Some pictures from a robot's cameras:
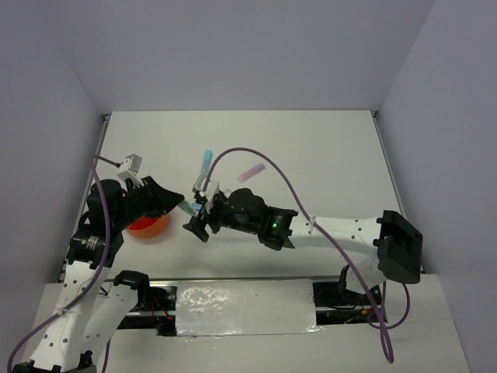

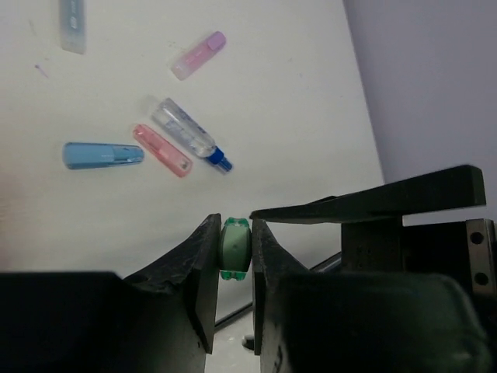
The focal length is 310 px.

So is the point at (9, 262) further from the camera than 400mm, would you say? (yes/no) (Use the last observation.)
No.
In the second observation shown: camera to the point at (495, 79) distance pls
Roughly 637mm.
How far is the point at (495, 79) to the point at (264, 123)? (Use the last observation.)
Roughly 519mm.
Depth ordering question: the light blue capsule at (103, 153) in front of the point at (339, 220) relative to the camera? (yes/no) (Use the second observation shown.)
No.
